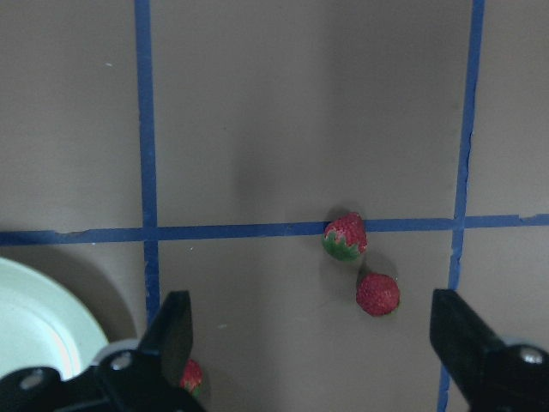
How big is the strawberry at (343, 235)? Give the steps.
Actual span ≈ 3.1 cm
Endpoints: (336, 219), (355, 259)
Span in pixels = √((355 − 336)² + (259 − 219)²) = 44 px
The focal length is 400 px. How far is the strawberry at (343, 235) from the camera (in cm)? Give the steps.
Distance from the camera = focal length × actual span ÷ span in pixels = 400 × 3.1 ÷ 44 = 28.2 cm
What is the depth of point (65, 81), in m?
0.266
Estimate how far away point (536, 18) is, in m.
0.309
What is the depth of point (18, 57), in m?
0.259
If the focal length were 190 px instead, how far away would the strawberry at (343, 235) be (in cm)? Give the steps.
Distance from the camera = focal length × actual span ÷ span in pixels = 190 × 3.1 ÷ 44 = 13.4 cm
